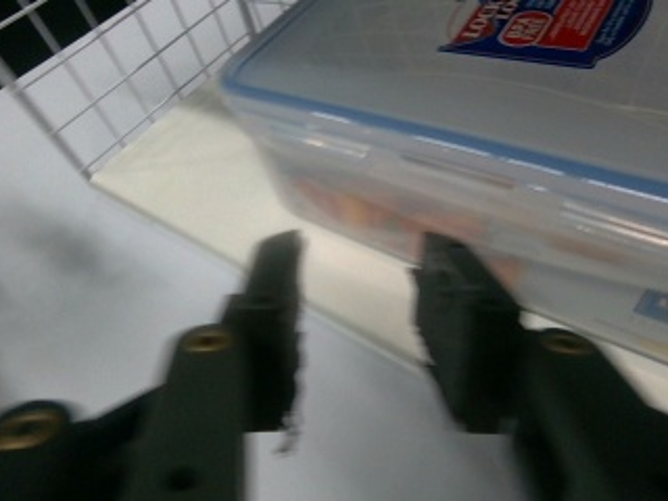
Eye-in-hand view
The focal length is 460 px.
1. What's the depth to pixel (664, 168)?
9.6cm
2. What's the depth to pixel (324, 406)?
16.3cm
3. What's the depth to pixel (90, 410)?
17.8cm
